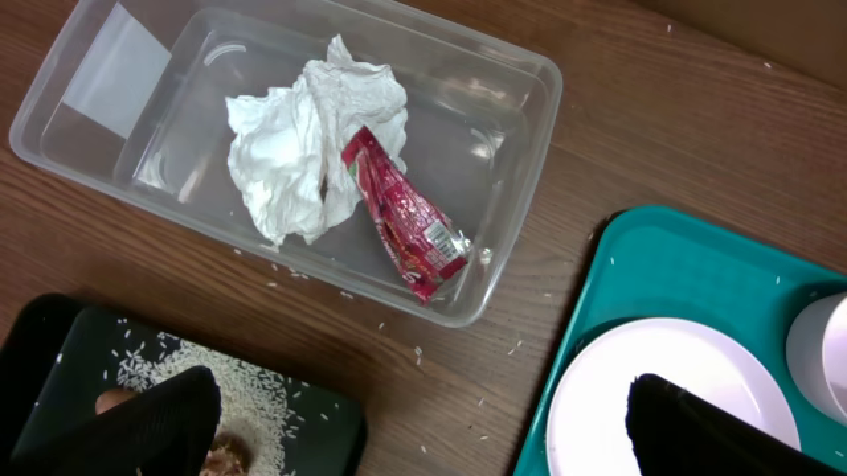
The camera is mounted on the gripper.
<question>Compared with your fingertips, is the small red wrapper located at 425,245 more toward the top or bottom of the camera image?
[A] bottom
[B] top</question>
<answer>[B] top</answer>
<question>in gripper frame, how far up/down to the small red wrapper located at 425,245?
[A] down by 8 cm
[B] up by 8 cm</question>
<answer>[A] down by 8 cm</answer>
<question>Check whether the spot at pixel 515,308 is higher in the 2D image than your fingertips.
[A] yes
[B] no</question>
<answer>[A] yes</answer>
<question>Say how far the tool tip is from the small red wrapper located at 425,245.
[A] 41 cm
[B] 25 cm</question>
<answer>[B] 25 cm</answer>
